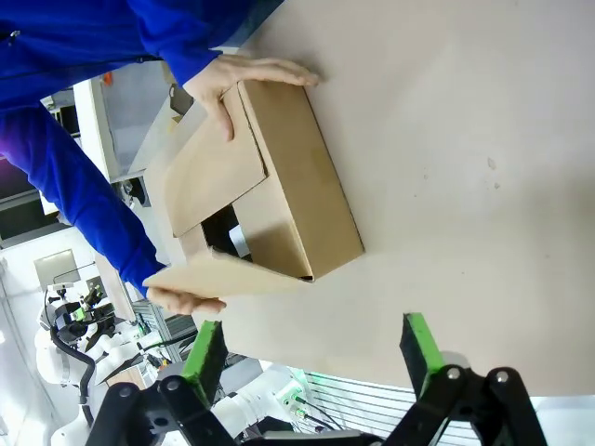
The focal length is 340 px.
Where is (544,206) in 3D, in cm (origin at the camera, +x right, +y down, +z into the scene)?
(23.3, -2.3, 25.6)

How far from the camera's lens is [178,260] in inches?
38.53

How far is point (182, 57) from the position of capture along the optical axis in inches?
13.92

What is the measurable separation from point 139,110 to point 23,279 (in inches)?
158.21

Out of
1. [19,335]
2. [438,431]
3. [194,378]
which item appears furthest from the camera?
[19,335]

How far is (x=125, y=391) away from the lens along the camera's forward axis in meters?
0.090

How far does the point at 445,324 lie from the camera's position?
375 millimetres

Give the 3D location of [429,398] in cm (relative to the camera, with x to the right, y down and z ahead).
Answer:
(3.9, 5.0, 8.6)

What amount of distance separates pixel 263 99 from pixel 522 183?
0.297 meters

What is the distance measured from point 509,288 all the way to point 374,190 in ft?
0.648

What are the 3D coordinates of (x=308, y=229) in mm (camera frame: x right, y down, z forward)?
(11, -2, 380)

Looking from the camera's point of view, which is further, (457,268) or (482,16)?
(457,268)

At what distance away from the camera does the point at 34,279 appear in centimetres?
463.5

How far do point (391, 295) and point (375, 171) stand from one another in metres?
0.163

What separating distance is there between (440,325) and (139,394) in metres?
0.374

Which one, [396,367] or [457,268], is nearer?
[457,268]

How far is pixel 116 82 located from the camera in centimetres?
375.2

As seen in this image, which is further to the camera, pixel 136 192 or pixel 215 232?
pixel 136 192

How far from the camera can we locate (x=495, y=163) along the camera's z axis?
28.3 cm

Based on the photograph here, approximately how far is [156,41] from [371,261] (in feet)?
1.312

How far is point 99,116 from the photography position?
56.71 inches

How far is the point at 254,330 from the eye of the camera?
2.422 ft

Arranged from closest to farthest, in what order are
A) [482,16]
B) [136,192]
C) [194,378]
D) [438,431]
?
[438,431], [194,378], [482,16], [136,192]
